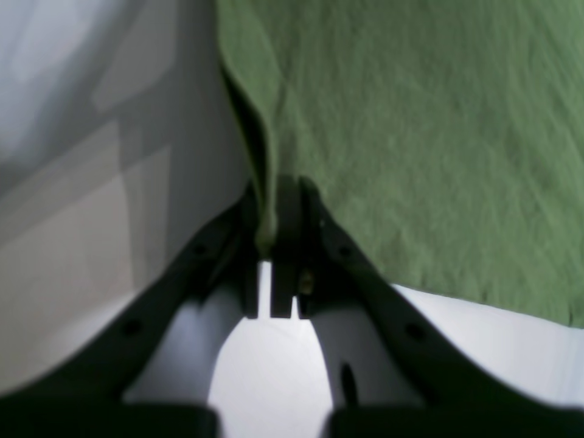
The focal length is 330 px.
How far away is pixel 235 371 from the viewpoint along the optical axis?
11.8cm

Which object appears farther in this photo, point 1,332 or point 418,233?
point 418,233

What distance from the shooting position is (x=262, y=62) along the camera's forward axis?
0.122 metres

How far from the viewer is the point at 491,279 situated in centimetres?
20.3

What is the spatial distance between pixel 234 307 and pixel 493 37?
8.95 inches

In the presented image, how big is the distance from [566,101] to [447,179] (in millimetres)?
162

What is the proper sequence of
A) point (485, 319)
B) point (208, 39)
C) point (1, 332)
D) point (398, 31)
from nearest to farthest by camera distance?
point (1, 332) < point (208, 39) < point (398, 31) < point (485, 319)

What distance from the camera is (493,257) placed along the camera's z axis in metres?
0.204

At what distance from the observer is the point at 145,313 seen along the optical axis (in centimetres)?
6.3

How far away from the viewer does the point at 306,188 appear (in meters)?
0.105

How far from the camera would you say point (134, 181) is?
100mm

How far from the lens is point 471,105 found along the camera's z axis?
0.189 meters

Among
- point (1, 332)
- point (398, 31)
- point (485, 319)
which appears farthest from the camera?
point (485, 319)

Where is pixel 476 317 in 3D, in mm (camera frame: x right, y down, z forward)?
(109, 59, 202)

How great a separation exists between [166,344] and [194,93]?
83 millimetres

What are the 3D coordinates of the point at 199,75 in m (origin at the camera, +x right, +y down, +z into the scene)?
(-0.032, -0.048, 0.111)

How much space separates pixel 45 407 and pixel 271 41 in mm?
127

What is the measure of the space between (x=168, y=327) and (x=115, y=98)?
74 millimetres

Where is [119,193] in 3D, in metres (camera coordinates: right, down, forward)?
(-0.052, -0.008, 0.097)

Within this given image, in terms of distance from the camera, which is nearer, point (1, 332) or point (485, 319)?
point (1, 332)

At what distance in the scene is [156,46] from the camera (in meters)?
0.103

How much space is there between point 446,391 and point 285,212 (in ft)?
0.192

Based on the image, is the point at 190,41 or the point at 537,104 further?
the point at 537,104
